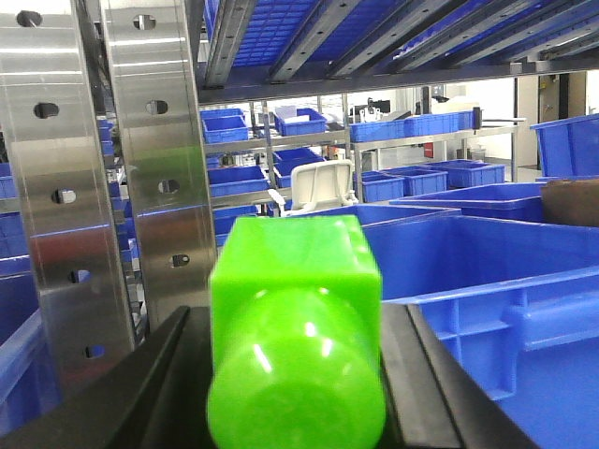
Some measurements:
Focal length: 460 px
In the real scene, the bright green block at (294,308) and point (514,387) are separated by 305 mm, point to point.
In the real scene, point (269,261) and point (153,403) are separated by 32 mm, point to point.
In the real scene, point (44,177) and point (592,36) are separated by 1251 mm, point to point.
